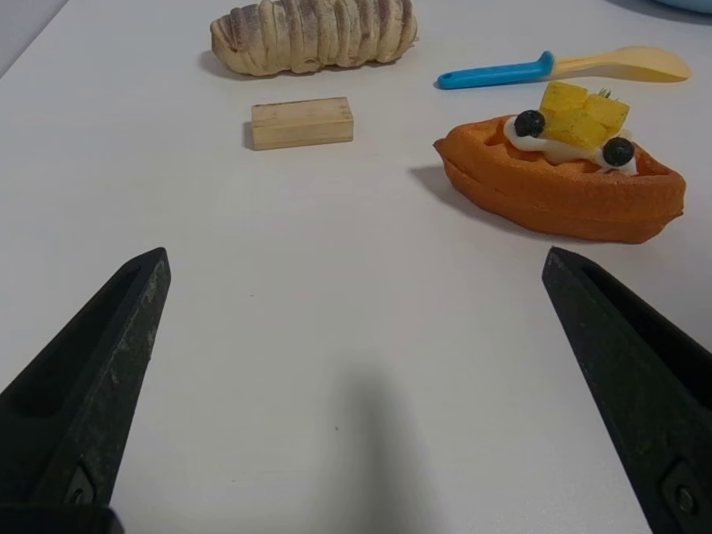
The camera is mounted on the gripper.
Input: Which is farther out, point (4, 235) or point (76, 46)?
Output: point (76, 46)
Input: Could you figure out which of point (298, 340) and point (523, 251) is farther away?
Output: point (523, 251)
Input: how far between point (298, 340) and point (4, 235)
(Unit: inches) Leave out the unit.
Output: 6.7
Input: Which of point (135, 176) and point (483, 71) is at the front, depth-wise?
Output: point (135, 176)
